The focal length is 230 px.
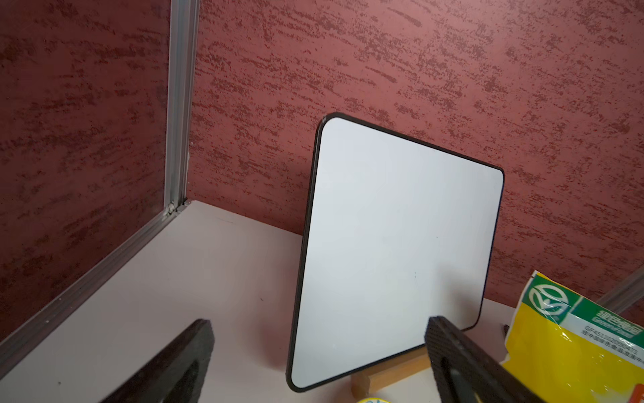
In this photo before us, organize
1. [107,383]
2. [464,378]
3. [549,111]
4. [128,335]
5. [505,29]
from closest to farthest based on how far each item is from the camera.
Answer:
[464,378], [107,383], [128,335], [505,29], [549,111]

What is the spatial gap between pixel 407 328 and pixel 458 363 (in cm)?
31.4

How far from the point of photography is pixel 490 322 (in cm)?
56.2

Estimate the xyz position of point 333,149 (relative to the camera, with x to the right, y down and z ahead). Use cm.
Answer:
(1.5, -4.9, 24.1)

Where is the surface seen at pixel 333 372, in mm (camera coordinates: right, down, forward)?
(18, 201, 280)

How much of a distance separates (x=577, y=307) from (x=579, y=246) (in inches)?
19.99

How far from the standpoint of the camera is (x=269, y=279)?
435mm

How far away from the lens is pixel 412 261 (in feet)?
1.084

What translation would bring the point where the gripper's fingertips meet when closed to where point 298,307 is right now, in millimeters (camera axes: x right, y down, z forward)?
(-23, 59, 149)

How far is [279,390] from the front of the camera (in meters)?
0.299

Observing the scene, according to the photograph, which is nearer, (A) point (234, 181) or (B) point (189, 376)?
(B) point (189, 376)

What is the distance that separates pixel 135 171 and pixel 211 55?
247mm

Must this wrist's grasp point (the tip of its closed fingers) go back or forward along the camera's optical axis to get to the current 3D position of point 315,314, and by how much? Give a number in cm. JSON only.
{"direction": "forward", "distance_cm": 16.0}

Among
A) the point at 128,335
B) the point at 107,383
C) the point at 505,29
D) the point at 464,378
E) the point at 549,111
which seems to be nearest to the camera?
the point at 464,378

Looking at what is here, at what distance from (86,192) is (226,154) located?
24.3cm

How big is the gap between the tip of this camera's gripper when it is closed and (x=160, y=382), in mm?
55

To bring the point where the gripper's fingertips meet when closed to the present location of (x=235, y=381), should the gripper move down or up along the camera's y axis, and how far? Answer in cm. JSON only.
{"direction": "down", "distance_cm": 16.8}

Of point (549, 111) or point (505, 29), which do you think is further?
point (549, 111)

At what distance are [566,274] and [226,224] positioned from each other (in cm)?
90.8

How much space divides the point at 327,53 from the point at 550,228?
657 mm

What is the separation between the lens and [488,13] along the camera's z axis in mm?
379

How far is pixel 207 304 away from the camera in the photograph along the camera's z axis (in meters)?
0.358

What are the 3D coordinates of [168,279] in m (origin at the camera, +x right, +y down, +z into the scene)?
(-0.247, 0.122, 0.369)

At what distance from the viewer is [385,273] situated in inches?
12.02

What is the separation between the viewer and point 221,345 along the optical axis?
0.318 m

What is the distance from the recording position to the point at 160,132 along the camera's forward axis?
0.453 m

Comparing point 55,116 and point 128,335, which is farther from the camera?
point 128,335
